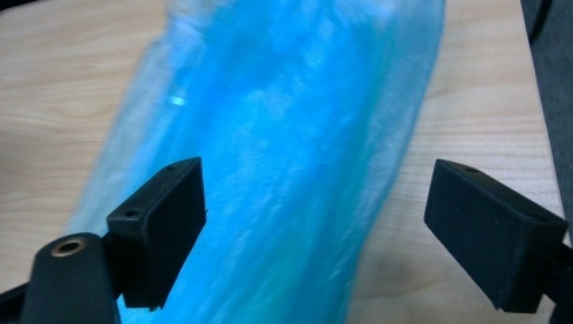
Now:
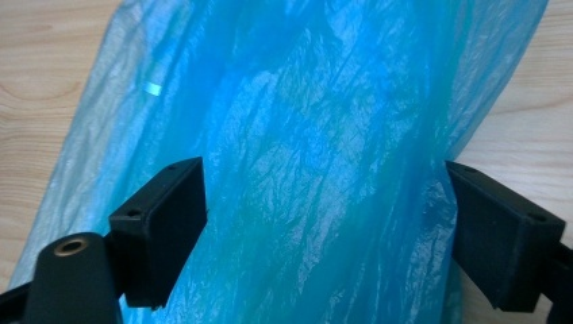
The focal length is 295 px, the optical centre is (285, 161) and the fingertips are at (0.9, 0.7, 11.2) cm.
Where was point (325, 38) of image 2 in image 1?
[300, 67]
